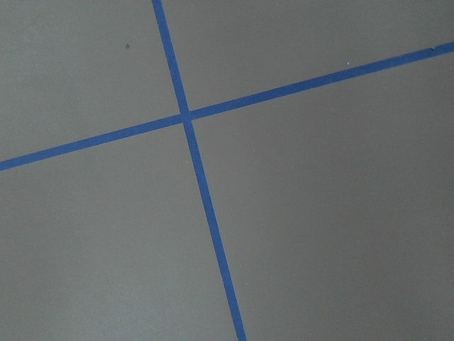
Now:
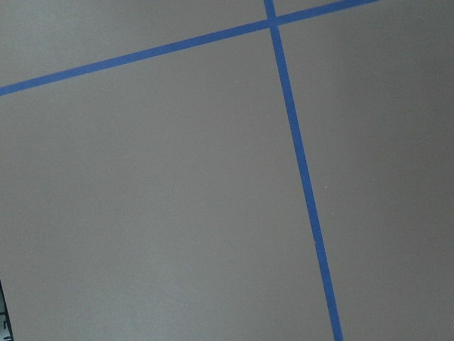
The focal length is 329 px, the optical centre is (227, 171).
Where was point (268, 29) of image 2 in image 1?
[181, 124]
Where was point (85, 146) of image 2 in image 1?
[4, 243]
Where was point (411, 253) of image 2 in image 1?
out of view
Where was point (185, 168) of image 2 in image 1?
[106, 263]
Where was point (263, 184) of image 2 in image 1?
[186, 278]
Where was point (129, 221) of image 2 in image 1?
[53, 317]
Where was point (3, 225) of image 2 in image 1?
out of view
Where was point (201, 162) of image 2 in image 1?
[121, 257]
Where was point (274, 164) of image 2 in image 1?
[196, 258]
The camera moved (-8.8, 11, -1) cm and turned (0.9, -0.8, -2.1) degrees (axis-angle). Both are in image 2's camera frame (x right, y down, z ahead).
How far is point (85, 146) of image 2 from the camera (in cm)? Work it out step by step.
Same point in image 1: (4, 243)
Lens distortion: small
Without the rotation = (4, 243) rotated by (-0.9, 0.8, 2.1) degrees = (7, 240)
Shift in y = 240 − 146 = 94 px
Pixels from centre = 240 − 171 = 69 px
Depth = (focal length × move down − pixels from centre × move ahead) ÷ shift = (329 × 11 − 69 × (-1)) ÷ 94 = (3619 − (-69)) ÷ 94 = 3688 ÷ 94 = 39.2 cm
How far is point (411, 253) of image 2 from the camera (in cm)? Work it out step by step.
Same point in image 1: out of view, so can't triangulate
Depth ≈ 37.3 cm
